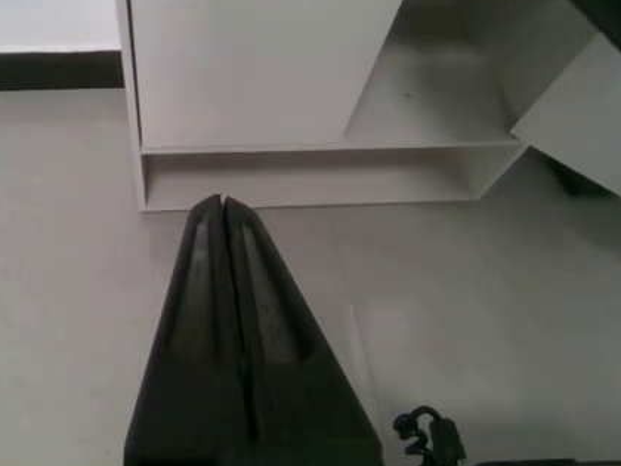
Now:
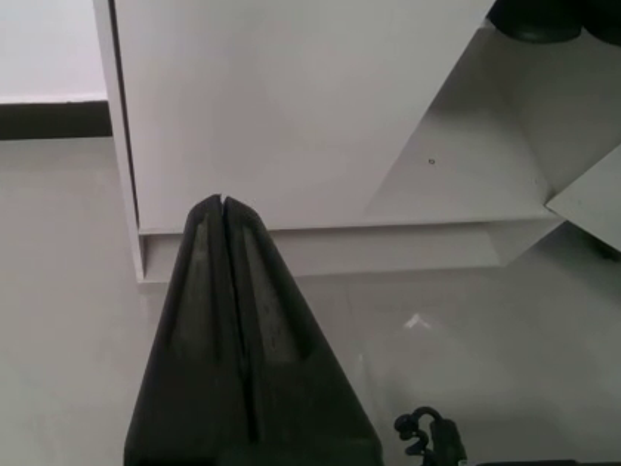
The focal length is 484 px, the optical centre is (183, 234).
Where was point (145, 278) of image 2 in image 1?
[147, 206]
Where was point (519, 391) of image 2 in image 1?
[488, 303]
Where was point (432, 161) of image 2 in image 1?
[407, 94]
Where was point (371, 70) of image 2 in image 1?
out of view
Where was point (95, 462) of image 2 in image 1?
[104, 360]
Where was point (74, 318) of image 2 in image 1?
[83, 241]
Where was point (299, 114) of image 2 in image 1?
[283, 27]
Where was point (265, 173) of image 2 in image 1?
[255, 90]
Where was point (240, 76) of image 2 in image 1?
out of view
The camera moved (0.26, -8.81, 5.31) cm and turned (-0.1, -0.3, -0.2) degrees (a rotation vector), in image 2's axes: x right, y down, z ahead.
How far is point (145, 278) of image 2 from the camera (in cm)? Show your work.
In image 1: (147, 206)
Lens distortion: small
Corrected for the turn = (147, 206) rotated by (0.1, 0.3, 0.2) degrees = (150, 205)
Disparity in y = 205 − 278 = -73 px
Pixels from centre = 205 − 234 = -29 px
Depth = (focal length × move down − pixels from centre × move ahead) / disparity = (484 × (-8.81) − (-29) × 5.31) / (-73) = (-4264.04 − (-153.99)) / (-73) = -4110.05 / (-73) = 56.3 cm
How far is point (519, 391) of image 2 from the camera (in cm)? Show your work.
In image 1: (488, 303)
Lens distortion: small
Corrected for the turn = (488, 303) rotated by (0.1, 0.3, 0.2) degrees = (491, 303)
Disparity in y = 303 − 391 = -88 px
Pixels from centre = 303 − 234 = 69 px
Depth = (focal length × move down − pixels from centre × move ahead) / disparity = (484 × (-8.81) − 69 × 5.31) / (-88) = (-4264.04 − 366.39) / (-88) = -4630.43 / (-88) = 52.6 cm
